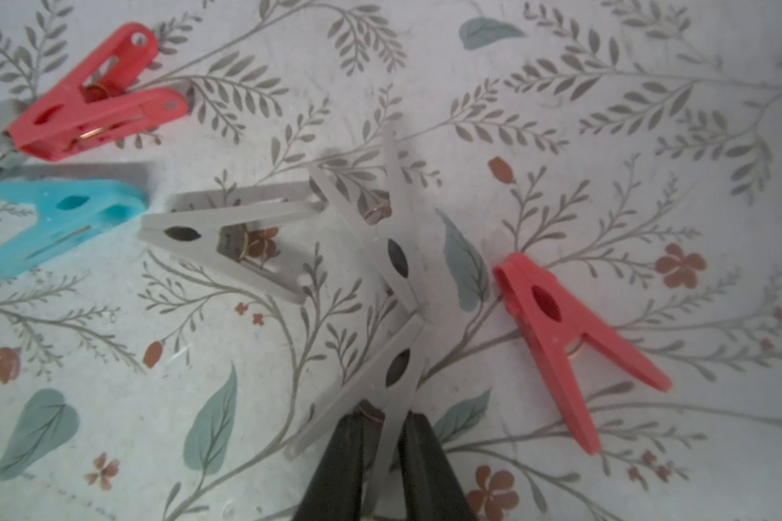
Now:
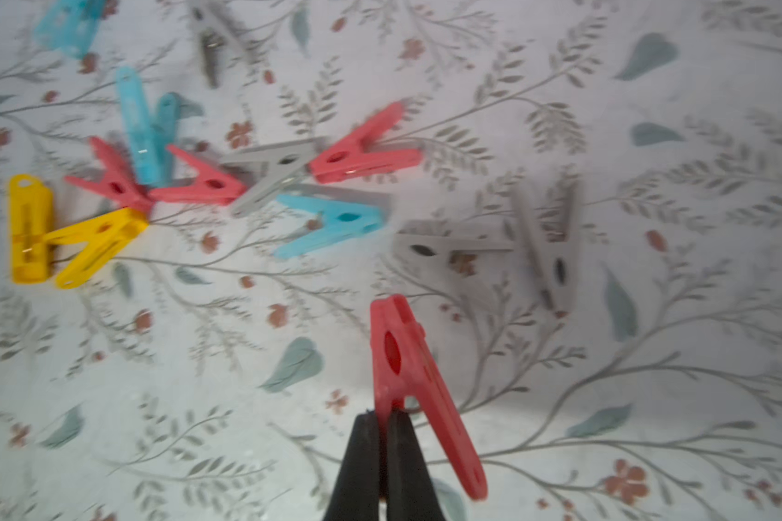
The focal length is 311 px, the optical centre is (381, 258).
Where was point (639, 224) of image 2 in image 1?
[479, 153]
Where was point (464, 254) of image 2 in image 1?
[261, 229]
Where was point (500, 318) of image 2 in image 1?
[315, 309]
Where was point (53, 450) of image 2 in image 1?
out of view
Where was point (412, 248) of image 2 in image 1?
[169, 233]
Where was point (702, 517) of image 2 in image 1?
[582, 516]
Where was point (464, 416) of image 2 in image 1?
[278, 453]
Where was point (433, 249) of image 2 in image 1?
[196, 229]
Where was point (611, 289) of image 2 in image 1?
[452, 243]
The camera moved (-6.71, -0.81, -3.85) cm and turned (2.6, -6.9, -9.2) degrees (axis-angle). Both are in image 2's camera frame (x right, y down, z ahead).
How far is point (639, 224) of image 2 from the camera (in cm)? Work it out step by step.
Same point in image 1: (479, 153)
Lens distortion: small
Corrected for the turn = (479, 153) rotated by (-2.6, 6.9, 9.2) degrees = (536, 184)
Shift in x = 536 − 639 = -103 px
Pixels from centre = 536 − 381 = 155 px
Depth = (focal length × move right − pixels from centre × move ahead) ÷ shift = (311 × (-6.71) − 155 × (-3.85)) ÷ (-103) = (-2086.81 − (-596.75)) ÷ (-103) = -1490.06 ÷ (-103) = 14.5 cm
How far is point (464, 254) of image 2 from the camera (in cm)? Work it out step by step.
Same point in image 1: (261, 229)
Lens distortion: small
Corrected for the turn = (261, 229) rotated by (-2.6, 6.9, 9.2) degrees = (307, 229)
Shift in x = 307 − 464 = -157 px
Pixels from centre = 307 − 381 = -74 px
Depth = (focal length × move right − pixels from centre × move ahead) ÷ shift = (311 × (-6.71) − (-74) × (-3.85)) ÷ (-157) = (-2086.81 − 284.9) ÷ (-157) = -2371.71 ÷ (-157) = 15.1 cm
